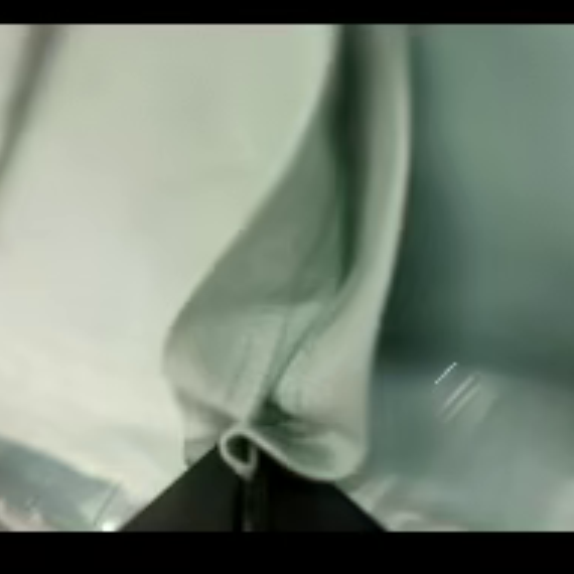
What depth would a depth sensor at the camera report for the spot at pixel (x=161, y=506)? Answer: About 13.8 cm.
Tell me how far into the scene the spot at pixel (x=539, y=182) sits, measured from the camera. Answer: About 12.5 cm.
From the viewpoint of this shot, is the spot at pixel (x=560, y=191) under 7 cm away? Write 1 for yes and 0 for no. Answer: 0
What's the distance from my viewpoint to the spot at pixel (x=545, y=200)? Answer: About 12.6 cm.
